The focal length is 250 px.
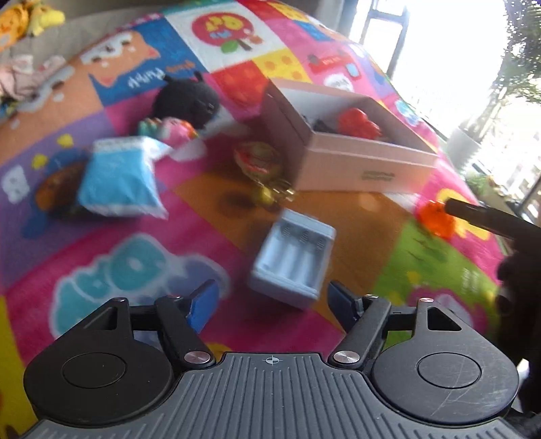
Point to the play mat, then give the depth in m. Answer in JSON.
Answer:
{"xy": [112, 236], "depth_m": 0.180}

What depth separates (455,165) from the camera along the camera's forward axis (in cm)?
149.7

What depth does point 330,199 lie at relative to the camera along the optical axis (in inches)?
10.45

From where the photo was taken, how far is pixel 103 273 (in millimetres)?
157

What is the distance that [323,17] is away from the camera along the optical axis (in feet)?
2.025

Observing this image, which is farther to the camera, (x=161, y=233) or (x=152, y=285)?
(x=161, y=233)

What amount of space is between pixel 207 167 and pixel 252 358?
234 millimetres

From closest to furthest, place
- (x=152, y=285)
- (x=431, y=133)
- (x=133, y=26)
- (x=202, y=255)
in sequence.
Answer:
(x=152, y=285) < (x=202, y=255) < (x=133, y=26) < (x=431, y=133)

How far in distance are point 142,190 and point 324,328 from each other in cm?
17.0

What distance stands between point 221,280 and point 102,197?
113 millimetres

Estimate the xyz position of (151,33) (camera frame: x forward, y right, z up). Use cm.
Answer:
(33.5, -22.3, 35.2)

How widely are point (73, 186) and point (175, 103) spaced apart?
15.5 centimetres

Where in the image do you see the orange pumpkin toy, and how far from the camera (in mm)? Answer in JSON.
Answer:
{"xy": [436, 221], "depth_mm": 262}

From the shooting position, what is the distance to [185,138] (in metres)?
0.260

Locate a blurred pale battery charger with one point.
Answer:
(293, 257)

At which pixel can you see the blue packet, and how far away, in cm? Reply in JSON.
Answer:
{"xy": [118, 182], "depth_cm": 17.0}

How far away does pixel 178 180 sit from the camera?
0.242 m

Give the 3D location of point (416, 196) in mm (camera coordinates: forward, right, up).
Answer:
(315, 206, 37)

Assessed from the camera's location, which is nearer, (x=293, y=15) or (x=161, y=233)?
(x=161, y=233)

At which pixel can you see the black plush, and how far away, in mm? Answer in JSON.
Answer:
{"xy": [186, 101], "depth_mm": 269}

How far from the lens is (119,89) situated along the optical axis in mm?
288

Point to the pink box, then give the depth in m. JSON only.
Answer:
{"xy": [365, 169], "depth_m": 0.259}

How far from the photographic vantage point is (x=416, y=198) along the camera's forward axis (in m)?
0.312
